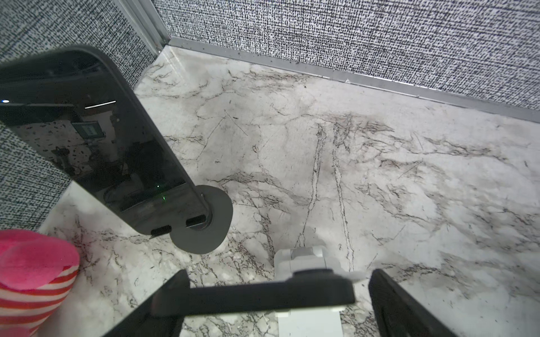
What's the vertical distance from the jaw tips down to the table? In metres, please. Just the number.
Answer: 0.141
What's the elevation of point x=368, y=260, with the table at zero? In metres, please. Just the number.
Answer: 0.000
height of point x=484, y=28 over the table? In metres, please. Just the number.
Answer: 0.067
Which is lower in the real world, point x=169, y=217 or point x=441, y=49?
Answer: point x=441, y=49
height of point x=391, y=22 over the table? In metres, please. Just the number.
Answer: 0.059
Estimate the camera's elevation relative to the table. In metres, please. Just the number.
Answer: 0.246
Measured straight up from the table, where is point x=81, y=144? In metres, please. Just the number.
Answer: 0.148
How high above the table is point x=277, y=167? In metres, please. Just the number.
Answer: 0.000
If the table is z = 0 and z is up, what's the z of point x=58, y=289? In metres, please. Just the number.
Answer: 0.037
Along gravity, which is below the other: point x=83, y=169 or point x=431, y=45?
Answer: point x=431, y=45
